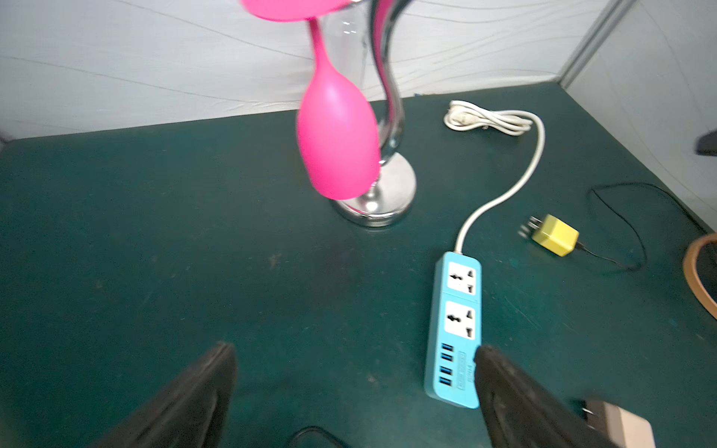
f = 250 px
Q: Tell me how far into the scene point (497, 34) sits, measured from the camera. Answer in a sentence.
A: The range from the camera to point (497, 34) is 50.5 cm.
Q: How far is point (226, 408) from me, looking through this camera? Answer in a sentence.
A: From where the picture was taken, point (226, 408) is about 9.0 cm away.
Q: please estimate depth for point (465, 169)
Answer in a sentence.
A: From the look of it, point (465, 169) is 44.5 cm from the camera.
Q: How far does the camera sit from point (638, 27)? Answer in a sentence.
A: The photo places point (638, 27) at a depth of 50.0 cm.
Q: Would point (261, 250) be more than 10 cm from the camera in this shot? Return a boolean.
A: true
